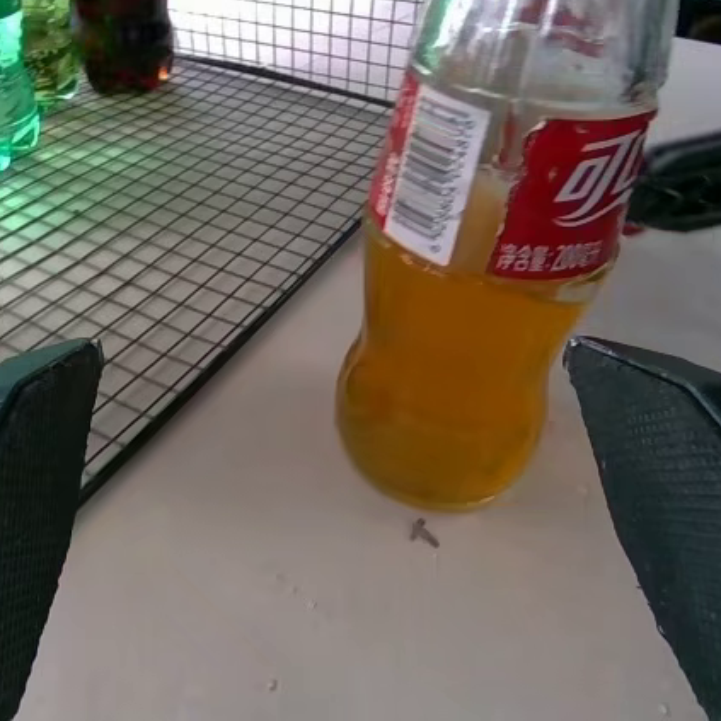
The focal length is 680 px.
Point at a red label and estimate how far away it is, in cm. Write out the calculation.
Pixel: (570, 200)
Edge pixels: (546, 279), (592, 122)
Apparent span = sqrt((592 - 546)^2 + (279 - 122)^2) = 164 px
Real span ≈ 3.5 cm
Depth = focal length * real span / apparent span = 680 * 3.5 / 164 = 14.5 cm
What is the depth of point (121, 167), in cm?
33.0
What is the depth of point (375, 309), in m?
0.182
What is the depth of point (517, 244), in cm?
14.6
